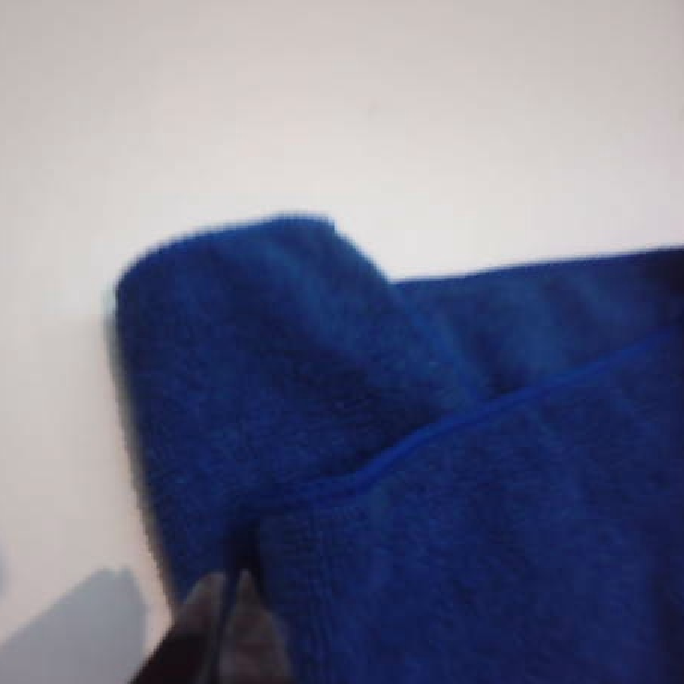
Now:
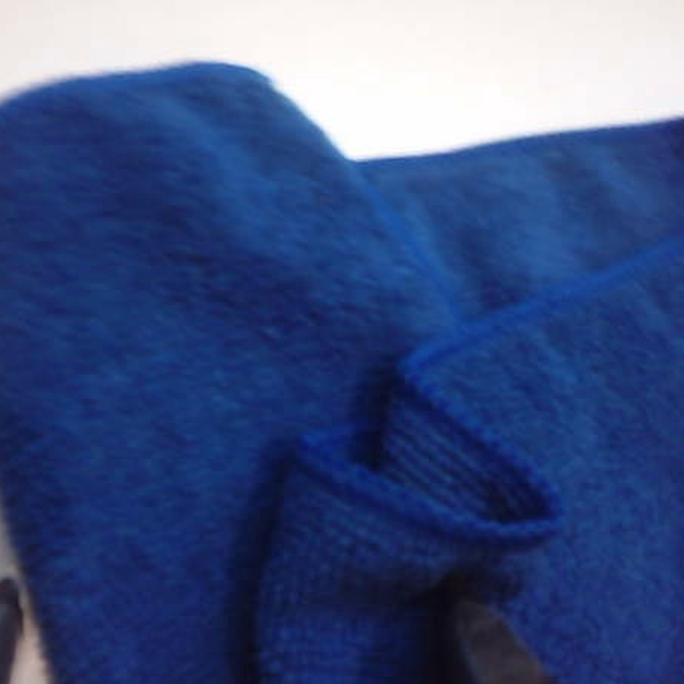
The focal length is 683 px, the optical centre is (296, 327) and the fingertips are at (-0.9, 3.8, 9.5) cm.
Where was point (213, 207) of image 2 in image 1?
[300, 317]
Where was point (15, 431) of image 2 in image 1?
[169, 470]
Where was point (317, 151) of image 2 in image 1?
[368, 278]
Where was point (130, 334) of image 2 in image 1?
[244, 404]
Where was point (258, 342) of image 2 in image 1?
[331, 412]
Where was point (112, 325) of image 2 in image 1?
[232, 397]
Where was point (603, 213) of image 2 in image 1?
[584, 322]
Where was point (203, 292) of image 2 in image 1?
[293, 376]
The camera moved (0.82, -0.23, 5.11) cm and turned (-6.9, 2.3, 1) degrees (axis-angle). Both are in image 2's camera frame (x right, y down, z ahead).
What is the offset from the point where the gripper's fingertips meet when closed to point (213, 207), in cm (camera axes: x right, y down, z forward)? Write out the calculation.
Same point in image 1: (300, 317)
Lens distortion: small
With the camera's turn undone = (300, 317) rotated by (6.9, -2.3, -1) degrees = (272, 234)
Disparity in x = 272 - 213 = 59 px
Pixels from centre = 272 - 296 = -24 px
Depth = (focal length * move right - pixels from centre * move ahead) / disparity = (683 * 0.82 - (-24) * 5.11) / 59 = (560.06 - (-122.64)) / 59 = 682.7 / 59 = 11.6 cm
Right of the camera = (x - centre x) * depth / focal length = (213 - 296) * 11.6 / 683 = -1.4 cm
Down from the camera = (y - centre y) * depth / focal length = (207 - 327) * 11.6 / 683 = -2.0 cm
From the fingertips = (right, down, depth) - fingertips = (-1.4, -2.0, 11.6) - (-0.9, 3.8, 9.5) = (-0.5, -5.8, 2.1) cm
Between the fingers? no
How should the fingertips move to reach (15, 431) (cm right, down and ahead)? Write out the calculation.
Same point in image 1: (169, 470)
Lens distortion: small
With the camera's turn undone = (169, 470) rotated by (6.9, -2.3, -1) degrees = (145, 389)
Disparity in x = 145 - 15 = 130 px
Pixels from centre = 145 - 296 = -151 px
Depth = (focal length * move right - pixels from centre * move ahead) / disparity = (683 * 0.82 - (-151) * 5.11) / 130 = (560.06 - (-771.61)) / 130 = 1331.67 / 130 = 10.2 cm
Right of the camera = (x - centre x) * depth / focal length = (15 - 296) * 10.2 / 683 = -4.2 cm
Down from the camera = (y - centre y) * depth / focal length = (431 - 327) * 10.2 / 683 = 1.6 cm
From the fingertips = (right, down, depth) - fingertips = (-4.2, 1.6, 10.2) - (-0.9, 3.8, 9.5) = (-3.3, -2.2, 0.7) cm
Between the fingers? no
